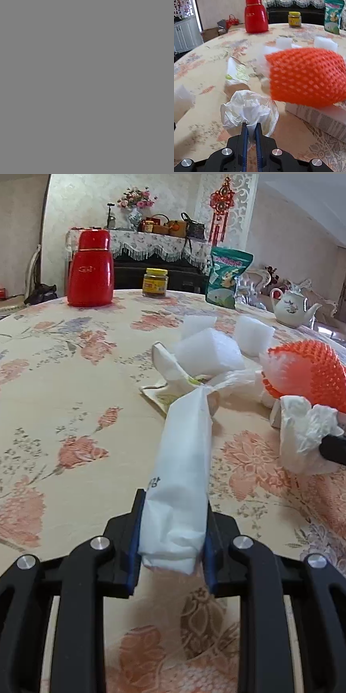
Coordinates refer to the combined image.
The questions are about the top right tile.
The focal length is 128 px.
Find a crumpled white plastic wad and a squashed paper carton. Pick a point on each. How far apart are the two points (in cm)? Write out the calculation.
Crumpled white plastic wad: pixel (249, 108), depth ~ 12.9 cm
Squashed paper carton: pixel (236, 77), depth ~ 23.3 cm
Offset in the image plane ~ 5.3 cm
Depth offset = 23.3 - 12.9 = 10.4 cm
Total distance = sqrt(offset in the image plane**2 + depth offset**2) = sqrt(5.3**2 + 10.4**2) = 11.7 cm
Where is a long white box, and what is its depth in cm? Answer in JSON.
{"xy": [334, 122], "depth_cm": 14.1}
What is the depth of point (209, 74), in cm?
34.4
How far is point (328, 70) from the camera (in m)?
0.125
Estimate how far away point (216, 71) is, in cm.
35.1
